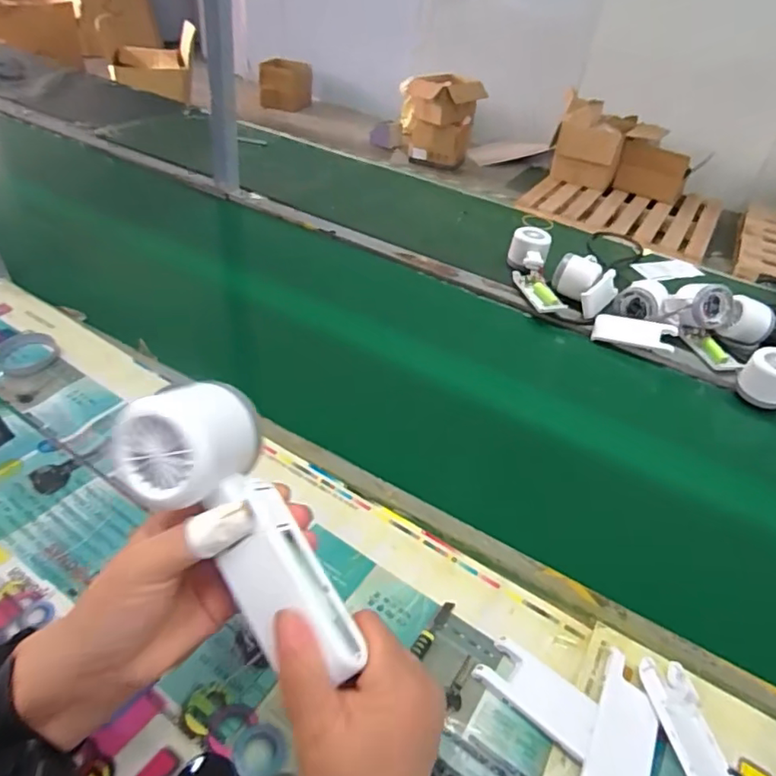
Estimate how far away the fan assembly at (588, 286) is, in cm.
83.2
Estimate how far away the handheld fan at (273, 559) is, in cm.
28.2
